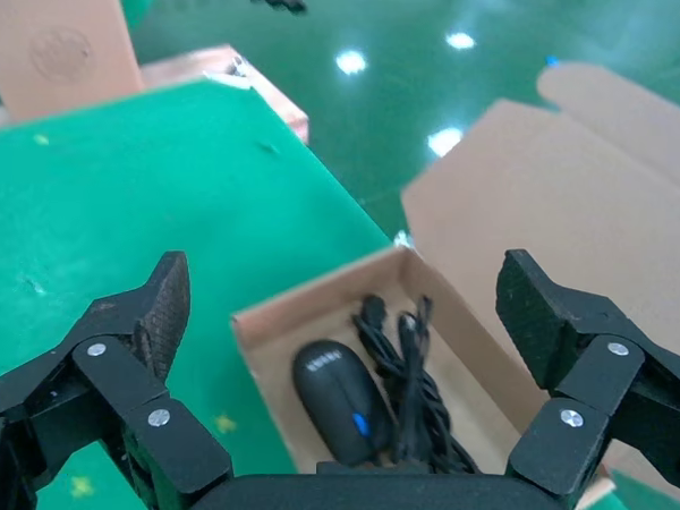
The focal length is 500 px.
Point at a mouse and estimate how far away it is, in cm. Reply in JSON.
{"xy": [337, 399], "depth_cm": 38.3}
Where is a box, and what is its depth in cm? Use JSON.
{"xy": [283, 305], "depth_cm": 43.0}
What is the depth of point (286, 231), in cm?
57.4
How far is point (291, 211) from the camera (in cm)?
59.9
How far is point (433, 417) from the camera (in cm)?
36.8
